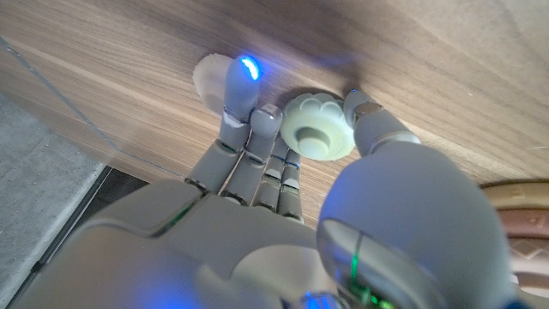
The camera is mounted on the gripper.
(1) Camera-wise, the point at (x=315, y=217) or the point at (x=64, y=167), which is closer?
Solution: The point at (x=315, y=217)
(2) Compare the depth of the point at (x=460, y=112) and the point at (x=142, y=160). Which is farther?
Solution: The point at (x=142, y=160)
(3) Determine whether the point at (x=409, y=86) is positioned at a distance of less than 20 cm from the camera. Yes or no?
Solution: Yes
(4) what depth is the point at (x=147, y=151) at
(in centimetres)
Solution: 38.3 cm
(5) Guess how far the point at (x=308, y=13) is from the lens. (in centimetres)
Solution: 10.1 cm
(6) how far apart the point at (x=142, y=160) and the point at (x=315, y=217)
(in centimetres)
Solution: 41.5 cm
